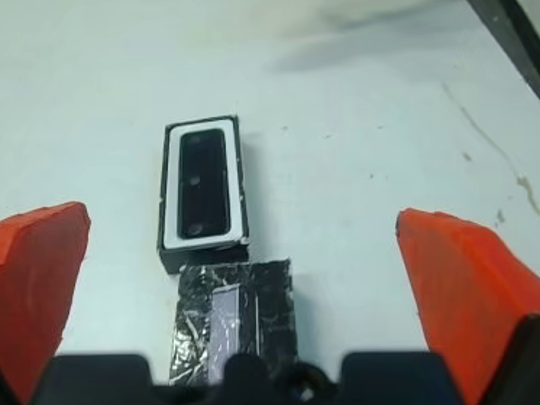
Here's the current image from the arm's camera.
**Question:** Which one's nearer, the lid located at (229, 321) or point (173, 258)?
**Answer:** The lid located at (229, 321), by the look of it.

**Question:** Tell me how far it is between the lid located at (229, 321) and the box located at (206, 181).
**Answer:** roughly 9.7 cm

**Question:** From the camera's point of view, is point (458, 308) or the box located at (206, 181) farther away?
**Answer:** My answer is the box located at (206, 181).

**Question:** What's the depth of point (35, 141) in this frame?
**Answer:** It's 32.2 cm away.

**Question:** closer to camera: point (390, 327) or point (359, 194)?
**Answer:** Point (390, 327) is closest.

**Question:** Estimate how far from the lens point (326, 347) is.
**Answer:** It's about 19.9 cm away.

**Question:** How far does the camera sit from point (103, 64)?
**Answer:** 38.6 cm from the camera.

**Question:** Quick check: how far is point (359, 194) from point (326, 347)?
**Answer:** About 10.1 cm apart.

